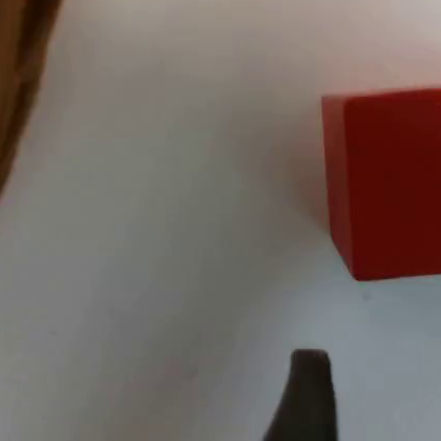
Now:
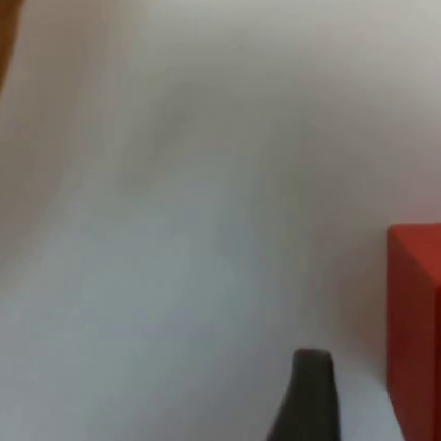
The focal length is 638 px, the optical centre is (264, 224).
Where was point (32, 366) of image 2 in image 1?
[37, 235]
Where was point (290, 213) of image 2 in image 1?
[236, 93]
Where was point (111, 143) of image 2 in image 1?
[90, 44]
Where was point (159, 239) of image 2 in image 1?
[133, 122]
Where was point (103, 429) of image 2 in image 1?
[99, 283]
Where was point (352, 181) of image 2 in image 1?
[282, 64]
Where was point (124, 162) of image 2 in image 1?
[101, 59]
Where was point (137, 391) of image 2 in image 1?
[124, 249]
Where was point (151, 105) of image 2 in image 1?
[120, 11]
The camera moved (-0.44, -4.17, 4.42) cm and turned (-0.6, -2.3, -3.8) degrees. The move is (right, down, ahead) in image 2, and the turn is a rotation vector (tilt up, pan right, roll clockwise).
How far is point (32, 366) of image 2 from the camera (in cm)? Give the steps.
Same point in image 1: (37, 235)
Lens distortion: small
With the camera's turn undone = (37, 235) rotated by (0.6, 2.3, 3.8) degrees = (65, 214)
Shift in y = 214 - 366 = -152 px
Pixels from centre = 214 - 224 = -10 px
Depth = (focal length · move down - pixels from centre · move ahead) / shift = (638 · (-4.17) - (-10) · 4.42) / (-152) = (-2660.46 - (-44.2)) / (-152) = -2616.26 / (-152) = 17.2 cm
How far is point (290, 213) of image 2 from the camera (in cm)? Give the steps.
Same point in image 1: (236, 93)
Lens distortion: small
With the camera's turn undone = (236, 93) rotated by (0.6, 2.3, 3.8) degrees = (271, 85)
Shift in y = 85 - 213 = -128 px
Pixels from centre = 85 - 224 = -139 px
Depth = (focal length · move down - pixels from centre · move ahead) / shift = (638 · (-4.17) - (-139) · 4.42) / (-128) = (-2660.46 - (-614.38)) / (-128) = -2046.08 / (-128) = 16.0 cm
